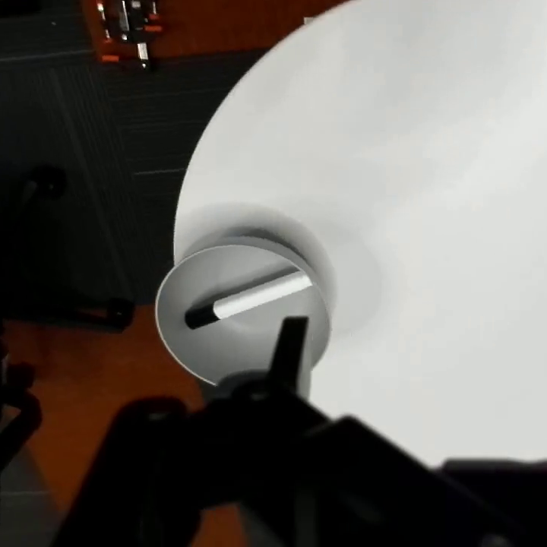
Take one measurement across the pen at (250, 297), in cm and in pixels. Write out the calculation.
True size ≈ 13.8 cm
Edges: (185, 321), (308, 277)
Size in pixels = √((308 − 185)² + (321 − 277)²) = 131 px
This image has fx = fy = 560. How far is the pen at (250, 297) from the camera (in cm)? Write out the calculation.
Depth = focal length × true size ÷ size in pixels = 560 × 13.8 ÷ 131 = 59.0 cm
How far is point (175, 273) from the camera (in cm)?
52.5
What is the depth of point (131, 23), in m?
1.174
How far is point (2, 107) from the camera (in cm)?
128.1
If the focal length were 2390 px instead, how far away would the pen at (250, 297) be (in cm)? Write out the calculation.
Depth = focal length × true size ÷ size in pixels = 2390 × 13.8 ÷ 131 = 251.8 cm
